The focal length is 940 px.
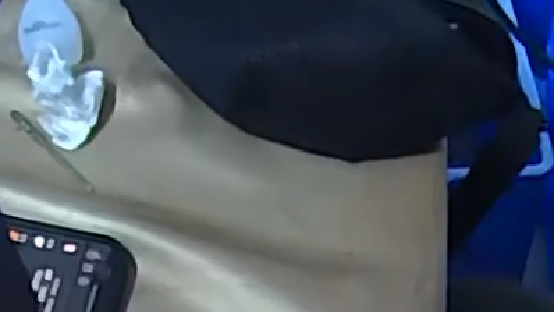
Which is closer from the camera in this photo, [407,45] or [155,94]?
[407,45]

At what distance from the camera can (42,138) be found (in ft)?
1.662

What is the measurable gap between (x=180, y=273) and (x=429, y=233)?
4.72 inches

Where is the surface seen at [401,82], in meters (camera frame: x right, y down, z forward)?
(0.064, -0.037, 0.482)

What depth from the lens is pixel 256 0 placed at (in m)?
0.512

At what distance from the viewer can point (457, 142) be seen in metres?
0.506

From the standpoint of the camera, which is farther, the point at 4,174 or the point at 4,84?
the point at 4,84

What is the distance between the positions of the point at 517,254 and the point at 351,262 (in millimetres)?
852

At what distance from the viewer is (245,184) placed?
479 millimetres

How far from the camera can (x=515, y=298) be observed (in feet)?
2.125

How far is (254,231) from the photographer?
1.497 feet

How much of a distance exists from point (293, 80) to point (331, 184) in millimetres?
57

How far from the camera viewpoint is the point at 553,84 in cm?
137.8

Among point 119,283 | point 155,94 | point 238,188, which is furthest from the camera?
point 155,94

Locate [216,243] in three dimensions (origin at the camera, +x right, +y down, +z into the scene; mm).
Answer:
(-29, 42, 451)

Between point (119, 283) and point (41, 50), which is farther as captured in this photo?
point (41, 50)

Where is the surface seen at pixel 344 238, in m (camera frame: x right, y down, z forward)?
(0.033, 0.040, 0.452)

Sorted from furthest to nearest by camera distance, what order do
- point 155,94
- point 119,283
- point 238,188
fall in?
point 155,94, point 238,188, point 119,283

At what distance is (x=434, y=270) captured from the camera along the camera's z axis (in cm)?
43.3

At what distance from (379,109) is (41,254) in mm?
186

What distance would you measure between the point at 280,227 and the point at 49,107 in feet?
0.468

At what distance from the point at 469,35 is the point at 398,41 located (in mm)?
36

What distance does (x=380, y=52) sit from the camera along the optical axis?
47.6 cm
